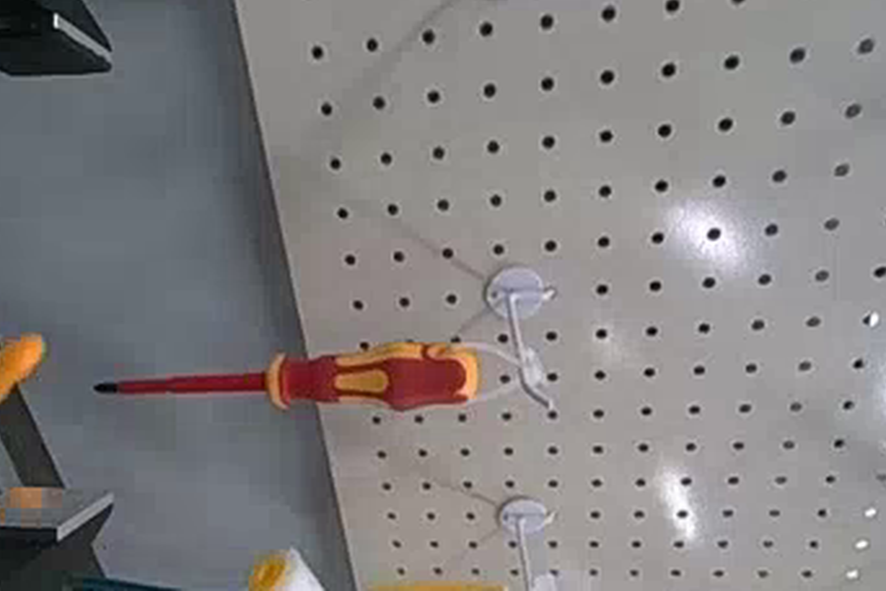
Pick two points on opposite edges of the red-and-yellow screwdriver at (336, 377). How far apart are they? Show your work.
True size ≈ 15.6 cm
Edge pixels: (172, 377), (477, 377)
Size in the image = 477 - 172 = 305 px
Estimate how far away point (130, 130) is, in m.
0.350
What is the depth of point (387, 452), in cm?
39.2
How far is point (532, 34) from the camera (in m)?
0.275
